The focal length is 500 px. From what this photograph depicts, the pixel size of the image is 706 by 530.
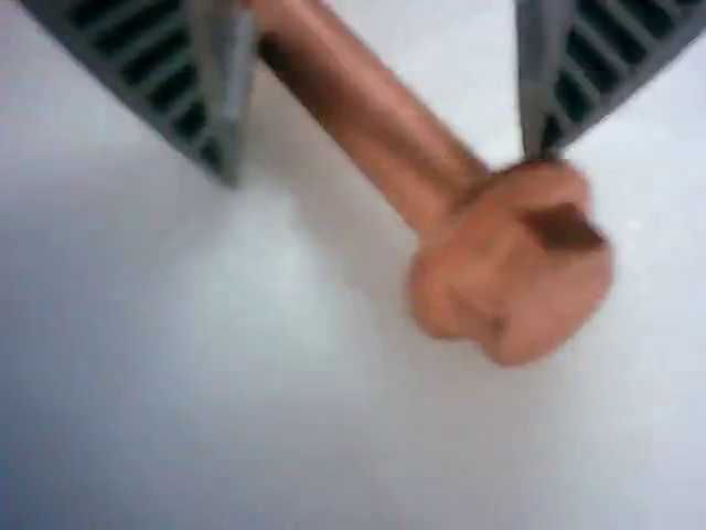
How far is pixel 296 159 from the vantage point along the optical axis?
12.8 cm

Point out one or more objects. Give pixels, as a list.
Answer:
- bolt (441,193)

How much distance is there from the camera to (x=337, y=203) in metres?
0.13

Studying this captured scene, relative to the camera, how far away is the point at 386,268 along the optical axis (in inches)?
5.35
